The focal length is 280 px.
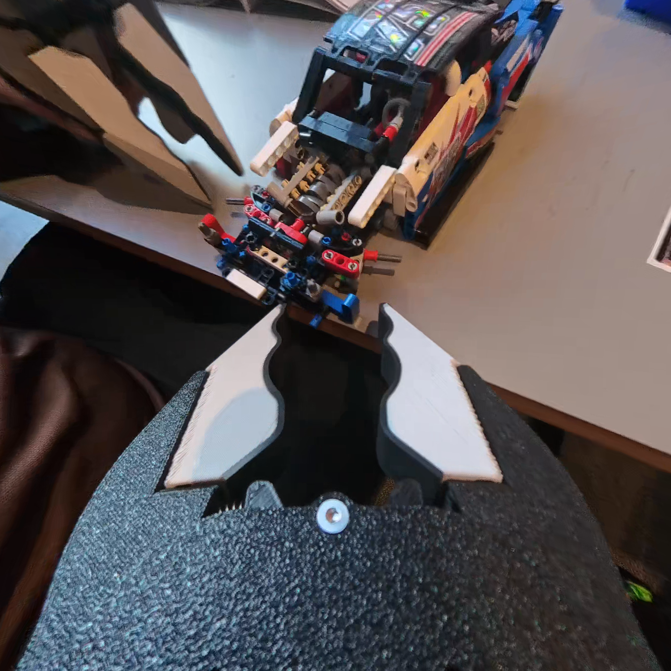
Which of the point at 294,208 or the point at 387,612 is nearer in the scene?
the point at 387,612

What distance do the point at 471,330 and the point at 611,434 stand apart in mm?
87

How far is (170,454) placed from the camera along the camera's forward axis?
0.07 meters

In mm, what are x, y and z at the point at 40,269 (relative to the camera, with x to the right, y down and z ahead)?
(-336, -75, 320)

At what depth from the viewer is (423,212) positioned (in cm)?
18.0

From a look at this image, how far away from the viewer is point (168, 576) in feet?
0.14

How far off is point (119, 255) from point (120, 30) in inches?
8.35

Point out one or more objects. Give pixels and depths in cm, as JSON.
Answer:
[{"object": "white-edged sheet", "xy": [662, 247], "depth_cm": 17.6}, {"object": "car", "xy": [417, 127], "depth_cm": 15.4}]

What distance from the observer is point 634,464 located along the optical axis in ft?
2.37

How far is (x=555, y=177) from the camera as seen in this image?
0.658ft

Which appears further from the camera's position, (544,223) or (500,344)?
(544,223)

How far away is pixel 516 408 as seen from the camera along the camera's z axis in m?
0.16

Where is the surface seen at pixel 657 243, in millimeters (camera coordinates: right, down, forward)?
(202, -58, 176)

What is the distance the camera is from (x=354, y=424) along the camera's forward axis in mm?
240

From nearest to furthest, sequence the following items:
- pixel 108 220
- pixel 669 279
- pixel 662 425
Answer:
pixel 662 425 → pixel 669 279 → pixel 108 220

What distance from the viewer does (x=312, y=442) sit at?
238mm

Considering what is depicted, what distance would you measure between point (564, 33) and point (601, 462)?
35.79 inches

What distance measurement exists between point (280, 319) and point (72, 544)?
0.09m
